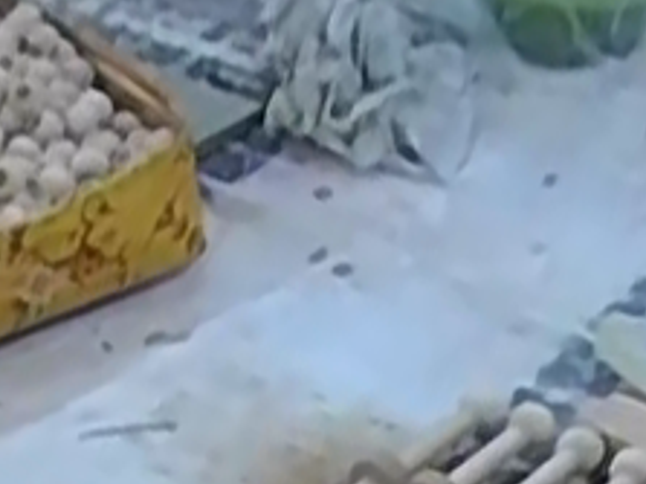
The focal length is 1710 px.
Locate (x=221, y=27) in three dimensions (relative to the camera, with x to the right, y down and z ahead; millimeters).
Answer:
(-64, -135, 1085)

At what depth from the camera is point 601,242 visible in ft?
2.862

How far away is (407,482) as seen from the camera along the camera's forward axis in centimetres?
67.2

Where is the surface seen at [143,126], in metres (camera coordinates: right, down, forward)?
(-0.091, -0.059, 0.869)

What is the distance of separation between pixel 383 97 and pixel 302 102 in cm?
4.8

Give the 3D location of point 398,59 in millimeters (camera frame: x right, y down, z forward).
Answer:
(41, -100, 954)

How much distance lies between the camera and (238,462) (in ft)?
2.350

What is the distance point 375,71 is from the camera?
950 millimetres

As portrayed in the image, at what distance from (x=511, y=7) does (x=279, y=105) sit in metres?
0.173

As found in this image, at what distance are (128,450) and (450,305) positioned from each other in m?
0.190

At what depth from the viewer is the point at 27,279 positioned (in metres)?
0.772

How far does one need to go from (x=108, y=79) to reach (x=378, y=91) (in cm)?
14.7

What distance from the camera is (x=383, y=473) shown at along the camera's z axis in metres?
0.678

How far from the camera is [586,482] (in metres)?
0.690

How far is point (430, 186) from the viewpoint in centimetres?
91.7

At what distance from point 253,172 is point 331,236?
87mm

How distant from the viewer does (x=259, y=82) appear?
99.8 cm

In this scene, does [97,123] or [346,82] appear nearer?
[97,123]

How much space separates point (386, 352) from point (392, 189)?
0.405 ft
